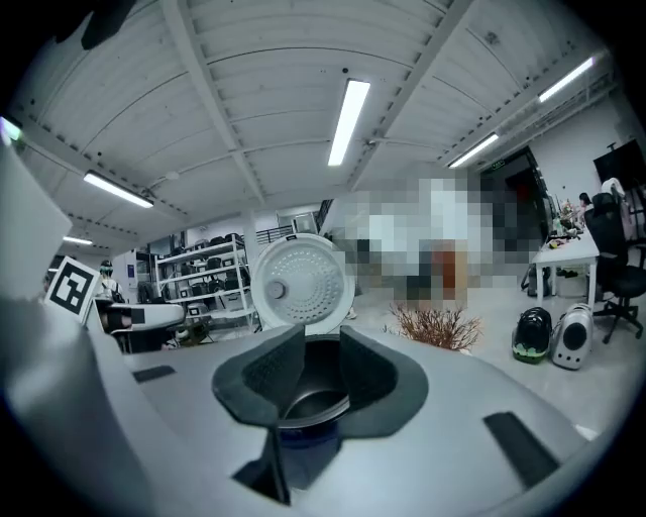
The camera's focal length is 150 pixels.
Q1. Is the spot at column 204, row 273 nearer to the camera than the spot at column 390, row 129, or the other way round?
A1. the spot at column 390, row 129

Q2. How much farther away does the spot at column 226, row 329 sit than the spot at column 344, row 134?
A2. about 1.22 meters

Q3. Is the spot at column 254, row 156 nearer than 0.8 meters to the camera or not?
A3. no

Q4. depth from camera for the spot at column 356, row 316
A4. about 2.67 meters

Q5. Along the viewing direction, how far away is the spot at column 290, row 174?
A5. about 2.56 meters

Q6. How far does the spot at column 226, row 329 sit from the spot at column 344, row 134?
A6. about 3.81 meters

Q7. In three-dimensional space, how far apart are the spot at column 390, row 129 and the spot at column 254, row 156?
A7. about 1.92 meters

